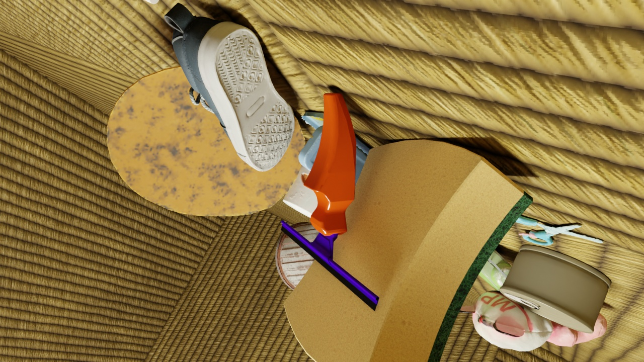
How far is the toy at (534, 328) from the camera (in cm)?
76.6
